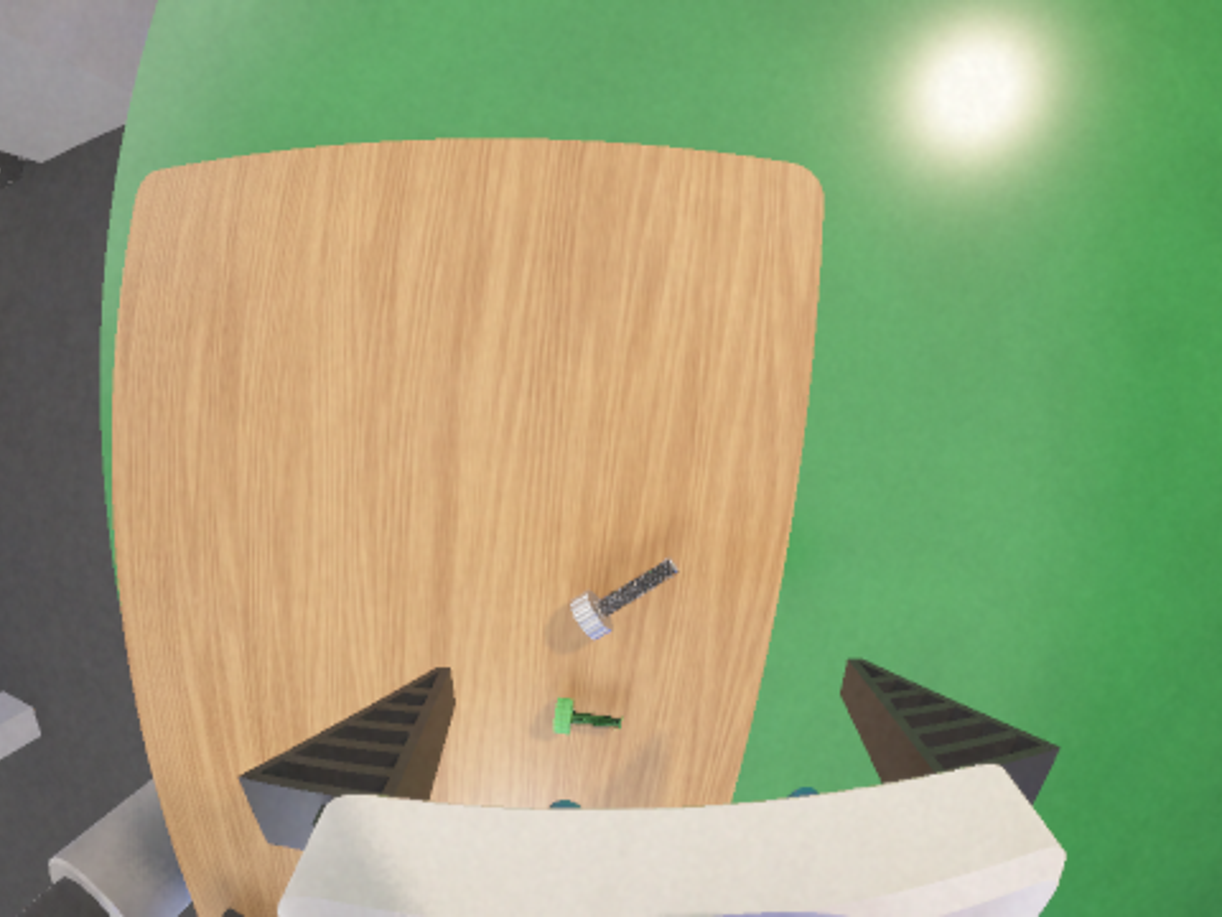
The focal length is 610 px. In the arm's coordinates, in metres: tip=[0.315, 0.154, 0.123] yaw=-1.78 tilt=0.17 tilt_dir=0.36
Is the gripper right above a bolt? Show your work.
Bolt: pixel (599, 610)
Spot straight below the gripper: (655, 605)
Error right in the image: about -0.017 m
Error up in the image: about 0.002 m
Image right, in the arm's axes = (cos(yaw), sin(yaw)) = (cos(-1.78), sin(-1.78)) = (-0.208, -0.978)
Image up, in the arm's axes = (-sin(yaw), cos(yaw)) = (0.978, -0.208)
Move = error right * image right + error up * image up = -0.017 * (-0.208, -0.978) + 0.002 * (0.978, -0.208) = (0.005, 0.016) m
Goal = tip + move = (0.315, 0.154) + (0.005, 0.016) = (0.320, 0.170) m
Distance to move = sqrt(0.005^2 + 0.016^2) = 0.017 m
Lined up (within 0.02 m)? 0.017 < 0.02, so yes
